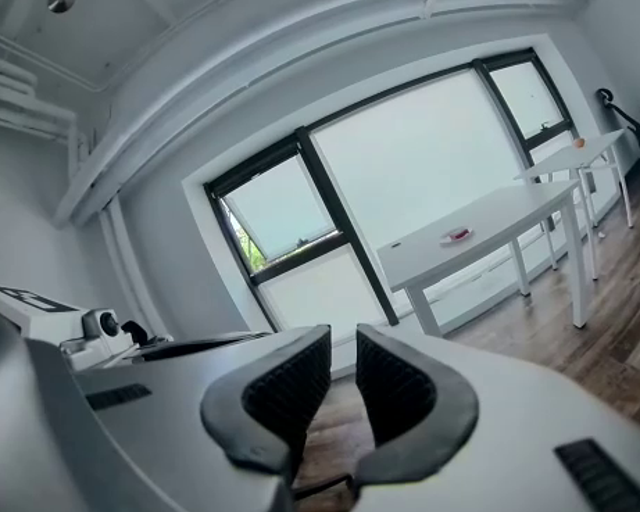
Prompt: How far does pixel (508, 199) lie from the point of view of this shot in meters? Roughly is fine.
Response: 0.7m.

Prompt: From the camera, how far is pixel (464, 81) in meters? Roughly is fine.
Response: 1.1m.

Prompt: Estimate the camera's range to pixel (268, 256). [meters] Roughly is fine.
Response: 1.8m.

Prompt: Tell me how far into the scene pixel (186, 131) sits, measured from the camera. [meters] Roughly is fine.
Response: 1.1m.

